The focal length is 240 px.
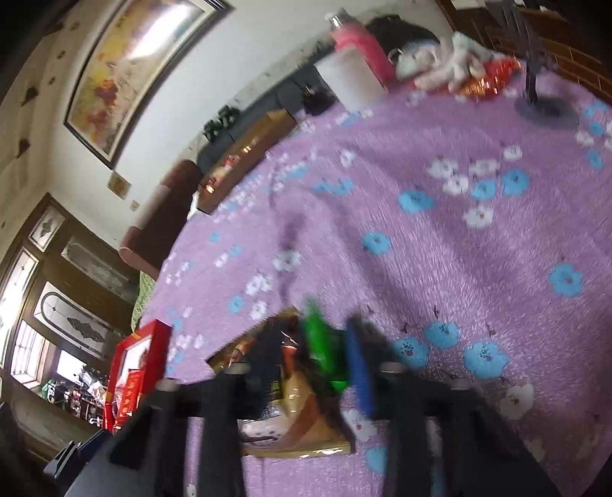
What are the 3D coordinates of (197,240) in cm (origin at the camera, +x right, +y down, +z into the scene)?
(-24.2, -4.6, 45.4)

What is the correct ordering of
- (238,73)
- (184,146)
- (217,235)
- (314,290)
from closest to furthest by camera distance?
(314,290) < (217,235) < (238,73) < (184,146)

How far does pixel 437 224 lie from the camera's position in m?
0.138

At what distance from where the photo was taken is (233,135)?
135.8 centimetres

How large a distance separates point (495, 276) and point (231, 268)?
27.3cm

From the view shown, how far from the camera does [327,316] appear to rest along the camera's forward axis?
15.7 centimetres

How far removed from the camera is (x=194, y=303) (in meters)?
0.306

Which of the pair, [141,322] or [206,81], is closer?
[141,322]

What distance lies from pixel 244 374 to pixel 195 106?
77.99 inches

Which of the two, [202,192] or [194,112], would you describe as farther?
[194,112]

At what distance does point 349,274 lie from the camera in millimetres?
162

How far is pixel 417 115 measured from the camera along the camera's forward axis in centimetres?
21.7

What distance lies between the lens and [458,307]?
10.6 cm

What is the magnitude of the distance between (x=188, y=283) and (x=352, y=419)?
347 mm

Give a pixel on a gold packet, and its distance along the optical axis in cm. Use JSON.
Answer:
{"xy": [302, 416], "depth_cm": 10.4}

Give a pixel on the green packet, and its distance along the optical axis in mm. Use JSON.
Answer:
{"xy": [321, 344], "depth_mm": 104}

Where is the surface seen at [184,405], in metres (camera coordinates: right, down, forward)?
(-0.044, 0.049, 0.061)

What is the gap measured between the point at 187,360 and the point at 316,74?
1.483 metres

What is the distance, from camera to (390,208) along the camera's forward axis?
171mm
